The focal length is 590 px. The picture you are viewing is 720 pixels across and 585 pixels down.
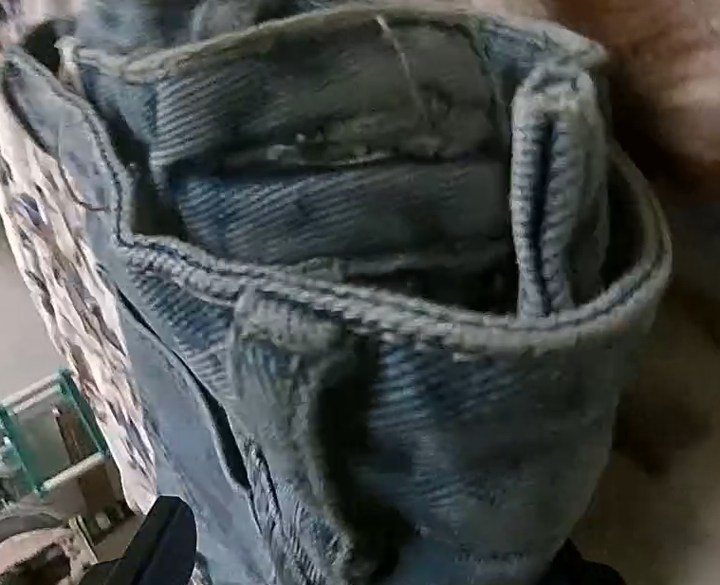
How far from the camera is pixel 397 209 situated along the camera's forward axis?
0.242ft

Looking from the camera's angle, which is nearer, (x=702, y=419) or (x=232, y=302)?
(x=232, y=302)

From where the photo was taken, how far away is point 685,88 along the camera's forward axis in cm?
6.9

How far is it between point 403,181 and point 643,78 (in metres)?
0.04

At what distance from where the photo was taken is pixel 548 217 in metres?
0.06

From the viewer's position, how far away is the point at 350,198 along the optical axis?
73mm

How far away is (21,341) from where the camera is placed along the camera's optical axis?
157.2 centimetres

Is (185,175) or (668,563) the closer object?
(185,175)

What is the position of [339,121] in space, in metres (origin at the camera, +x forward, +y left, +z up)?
(0.072, 0.003, 0.022)

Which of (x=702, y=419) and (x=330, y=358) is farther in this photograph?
(x=702, y=419)

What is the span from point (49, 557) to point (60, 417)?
1.375 feet

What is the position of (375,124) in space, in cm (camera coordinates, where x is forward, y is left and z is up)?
(7.3, -0.2, 2.2)

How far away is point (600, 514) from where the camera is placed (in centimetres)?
11.0

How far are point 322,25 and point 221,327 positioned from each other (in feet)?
0.13

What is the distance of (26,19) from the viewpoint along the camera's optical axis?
0.29 m

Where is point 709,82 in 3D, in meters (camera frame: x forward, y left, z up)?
(0.066, -0.048, 0.030)

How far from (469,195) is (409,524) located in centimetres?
4.4

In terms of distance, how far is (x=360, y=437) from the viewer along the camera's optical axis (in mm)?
63

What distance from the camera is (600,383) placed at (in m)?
0.06

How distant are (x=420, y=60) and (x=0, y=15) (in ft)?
1.40
